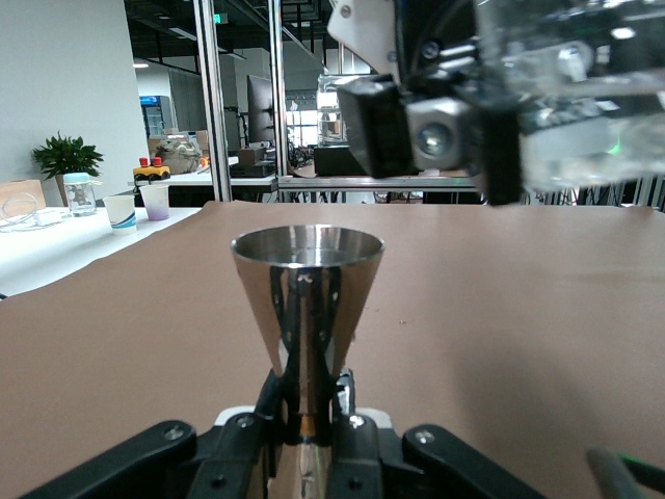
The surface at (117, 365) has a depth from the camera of 40.7 cm.
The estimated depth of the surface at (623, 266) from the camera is 63.7 cm.
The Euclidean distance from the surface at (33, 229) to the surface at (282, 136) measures 102.4 cm.
